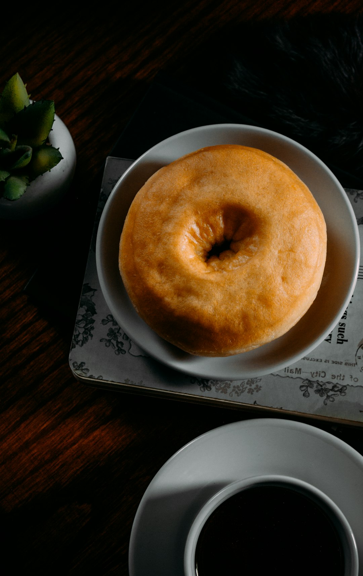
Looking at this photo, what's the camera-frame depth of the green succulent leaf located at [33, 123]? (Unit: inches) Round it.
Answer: about 13 inches
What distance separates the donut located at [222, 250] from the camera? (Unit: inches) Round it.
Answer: about 13 inches
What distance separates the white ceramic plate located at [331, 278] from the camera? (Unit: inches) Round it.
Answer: about 14 inches
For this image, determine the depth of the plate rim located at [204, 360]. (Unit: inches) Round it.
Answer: about 13 inches
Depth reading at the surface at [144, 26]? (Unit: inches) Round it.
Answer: about 17 inches
